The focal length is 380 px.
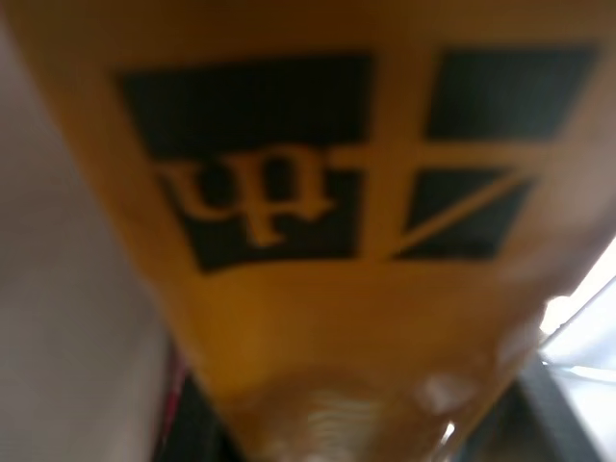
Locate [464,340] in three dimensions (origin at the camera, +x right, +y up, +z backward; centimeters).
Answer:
(2.7, -1.9, -6.6)

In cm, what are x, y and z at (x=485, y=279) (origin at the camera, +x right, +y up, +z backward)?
(2.8, -0.8, -6.0)

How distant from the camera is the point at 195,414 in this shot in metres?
0.070

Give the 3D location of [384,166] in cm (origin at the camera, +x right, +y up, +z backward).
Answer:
(1.0, 0.9, -5.1)

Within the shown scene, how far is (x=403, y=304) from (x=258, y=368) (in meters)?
0.029

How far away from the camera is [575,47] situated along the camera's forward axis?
0.143ft

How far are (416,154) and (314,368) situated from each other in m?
0.041

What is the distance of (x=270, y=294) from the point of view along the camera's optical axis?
6.1cm

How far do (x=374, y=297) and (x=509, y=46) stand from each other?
0.039m

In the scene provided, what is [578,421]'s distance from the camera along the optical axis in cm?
6.9

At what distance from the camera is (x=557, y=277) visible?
63 millimetres

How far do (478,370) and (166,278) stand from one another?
59 mm

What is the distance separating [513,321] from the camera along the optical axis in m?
0.066

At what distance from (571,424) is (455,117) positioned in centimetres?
6.0

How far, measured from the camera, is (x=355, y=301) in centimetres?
6.2

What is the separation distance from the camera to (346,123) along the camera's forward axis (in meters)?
0.049

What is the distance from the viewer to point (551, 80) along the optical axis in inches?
1.78
